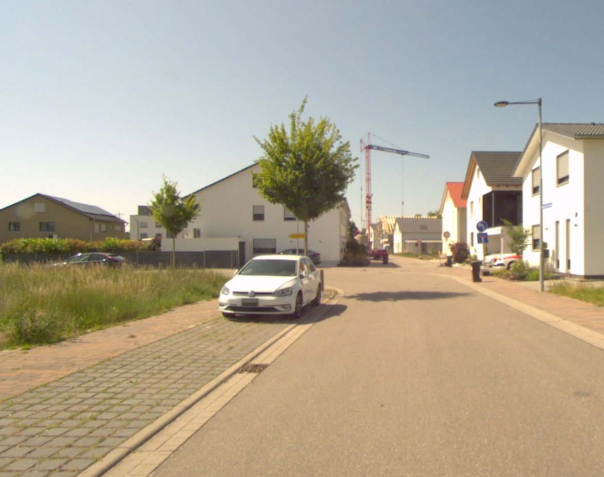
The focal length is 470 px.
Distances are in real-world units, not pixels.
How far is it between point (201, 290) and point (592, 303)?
11893 mm

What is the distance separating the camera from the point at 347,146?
53.3 feet

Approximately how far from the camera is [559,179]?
19894 millimetres

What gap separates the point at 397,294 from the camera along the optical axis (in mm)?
17321

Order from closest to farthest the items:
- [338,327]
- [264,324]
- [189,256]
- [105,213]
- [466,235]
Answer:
1. [338,327]
2. [264,324]
3. [189,256]
4. [466,235]
5. [105,213]

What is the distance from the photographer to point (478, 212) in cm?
3858

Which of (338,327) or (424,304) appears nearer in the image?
(338,327)

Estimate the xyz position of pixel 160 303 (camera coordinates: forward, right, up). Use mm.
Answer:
(13470, -3587, -1770)

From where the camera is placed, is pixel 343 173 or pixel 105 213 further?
pixel 105 213

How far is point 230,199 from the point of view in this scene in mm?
42324

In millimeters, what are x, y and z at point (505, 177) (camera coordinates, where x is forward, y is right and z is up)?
(34071, 15871, 4833)

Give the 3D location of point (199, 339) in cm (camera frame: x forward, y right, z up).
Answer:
(942, -184, -194)

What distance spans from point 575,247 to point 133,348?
16.9 metres

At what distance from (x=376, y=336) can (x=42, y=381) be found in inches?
205

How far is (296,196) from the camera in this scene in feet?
52.0

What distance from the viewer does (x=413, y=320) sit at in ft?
35.1

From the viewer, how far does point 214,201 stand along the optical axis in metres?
42.5

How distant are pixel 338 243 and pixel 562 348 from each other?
34142 millimetres

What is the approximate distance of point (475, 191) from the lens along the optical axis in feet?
132

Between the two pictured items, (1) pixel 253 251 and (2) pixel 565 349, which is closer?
(2) pixel 565 349

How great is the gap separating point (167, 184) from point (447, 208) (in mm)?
35704

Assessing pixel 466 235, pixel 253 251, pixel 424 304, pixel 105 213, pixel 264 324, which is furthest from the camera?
pixel 105 213

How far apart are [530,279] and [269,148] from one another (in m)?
12.1
